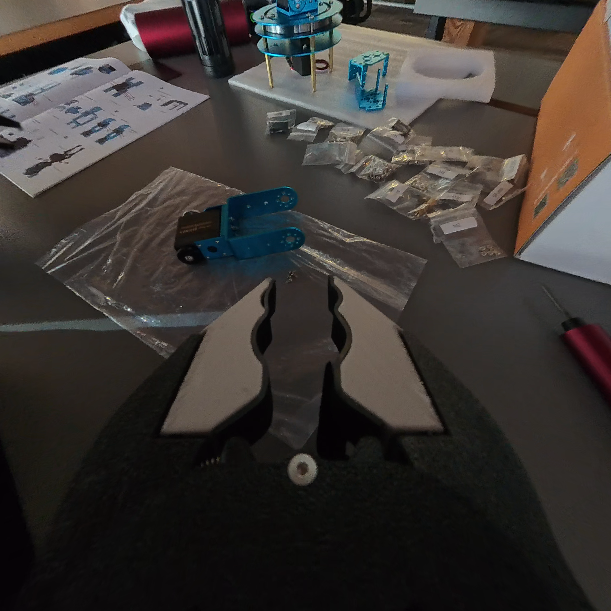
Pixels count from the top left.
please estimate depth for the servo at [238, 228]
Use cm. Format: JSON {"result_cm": 24.4}
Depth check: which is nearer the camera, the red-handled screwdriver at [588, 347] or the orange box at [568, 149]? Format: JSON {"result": "red-handled screwdriver"}
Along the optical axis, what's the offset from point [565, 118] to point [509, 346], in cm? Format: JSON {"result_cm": -4.4}
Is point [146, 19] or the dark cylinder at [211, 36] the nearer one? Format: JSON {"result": "dark cylinder at [211, 36]"}
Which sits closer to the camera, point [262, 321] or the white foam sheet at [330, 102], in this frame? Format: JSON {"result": "point [262, 321]"}
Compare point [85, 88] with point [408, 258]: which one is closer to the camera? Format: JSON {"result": "point [408, 258]"}
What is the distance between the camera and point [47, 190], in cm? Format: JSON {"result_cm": 30.6}
